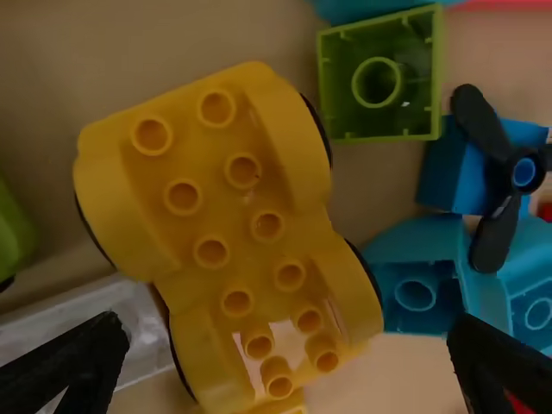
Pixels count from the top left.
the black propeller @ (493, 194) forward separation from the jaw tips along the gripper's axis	3.1 cm
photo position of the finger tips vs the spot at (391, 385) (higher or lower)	higher
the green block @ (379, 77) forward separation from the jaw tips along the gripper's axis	3.3 cm
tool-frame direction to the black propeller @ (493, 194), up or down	up
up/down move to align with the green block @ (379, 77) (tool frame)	6.5 cm up
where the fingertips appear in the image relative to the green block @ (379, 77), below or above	below
